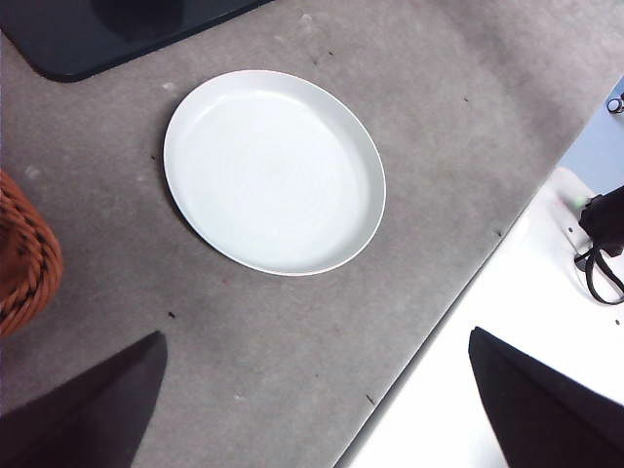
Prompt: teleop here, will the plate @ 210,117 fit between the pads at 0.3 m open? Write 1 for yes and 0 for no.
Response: 1

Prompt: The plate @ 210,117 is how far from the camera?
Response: 0.366 m

